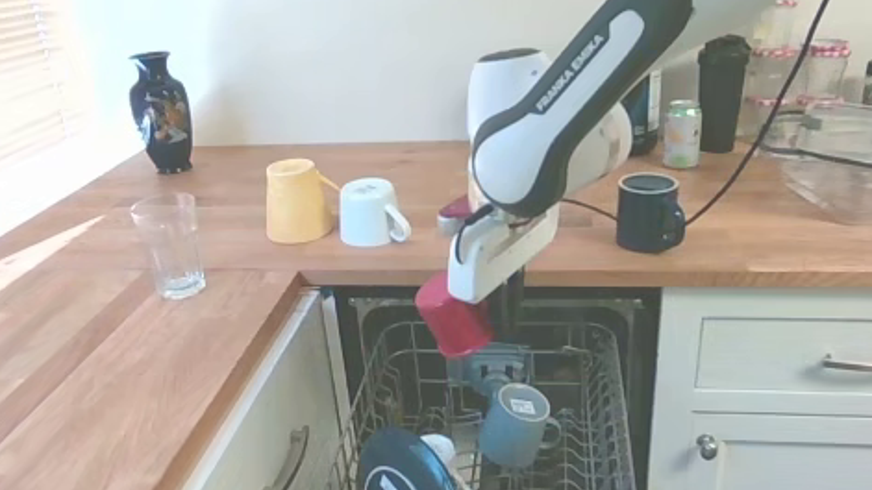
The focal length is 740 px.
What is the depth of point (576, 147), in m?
0.64
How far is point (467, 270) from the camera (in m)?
0.78
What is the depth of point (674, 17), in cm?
55.6
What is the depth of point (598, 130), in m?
0.70
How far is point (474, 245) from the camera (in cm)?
77.6
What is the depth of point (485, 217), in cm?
79.9
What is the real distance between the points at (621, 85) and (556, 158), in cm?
8.3
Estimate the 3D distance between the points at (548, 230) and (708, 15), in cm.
39.3
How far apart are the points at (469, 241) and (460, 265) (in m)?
0.03
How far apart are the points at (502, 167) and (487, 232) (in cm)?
14.2
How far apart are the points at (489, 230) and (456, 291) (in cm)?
7.5
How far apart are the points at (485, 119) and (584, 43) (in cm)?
18.6
